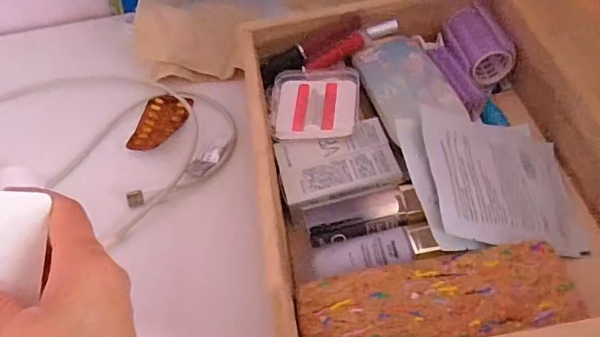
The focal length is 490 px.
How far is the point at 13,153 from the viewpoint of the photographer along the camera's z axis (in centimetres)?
40.4

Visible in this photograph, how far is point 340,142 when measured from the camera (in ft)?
1.28

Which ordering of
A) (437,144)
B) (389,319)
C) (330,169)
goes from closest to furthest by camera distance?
(389,319), (437,144), (330,169)

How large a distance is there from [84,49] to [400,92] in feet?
1.24

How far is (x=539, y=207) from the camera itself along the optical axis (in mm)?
346

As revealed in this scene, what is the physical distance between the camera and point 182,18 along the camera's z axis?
0.50 m

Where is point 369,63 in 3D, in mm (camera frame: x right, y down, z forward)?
(60, -91, 422)

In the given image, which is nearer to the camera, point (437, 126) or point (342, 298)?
point (342, 298)

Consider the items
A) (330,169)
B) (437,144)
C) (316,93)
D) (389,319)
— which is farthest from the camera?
(316,93)

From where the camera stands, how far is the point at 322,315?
0.969 ft

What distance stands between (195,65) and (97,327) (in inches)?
12.03

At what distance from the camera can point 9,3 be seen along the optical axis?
0.71 metres

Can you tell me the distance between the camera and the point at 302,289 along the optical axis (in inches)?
12.08

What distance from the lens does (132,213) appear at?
0.38 meters

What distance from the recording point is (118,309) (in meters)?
0.25

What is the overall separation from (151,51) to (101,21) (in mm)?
128

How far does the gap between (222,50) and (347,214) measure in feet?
0.78

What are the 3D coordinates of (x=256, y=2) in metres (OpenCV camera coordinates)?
(-0.047, -0.181, 0.532)

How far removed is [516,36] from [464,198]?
0.601ft

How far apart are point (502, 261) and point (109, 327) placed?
229 millimetres

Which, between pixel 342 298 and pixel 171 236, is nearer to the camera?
pixel 342 298

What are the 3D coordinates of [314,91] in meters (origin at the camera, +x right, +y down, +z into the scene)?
(0.013, -0.066, 0.423)

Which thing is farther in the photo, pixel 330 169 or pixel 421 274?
pixel 330 169
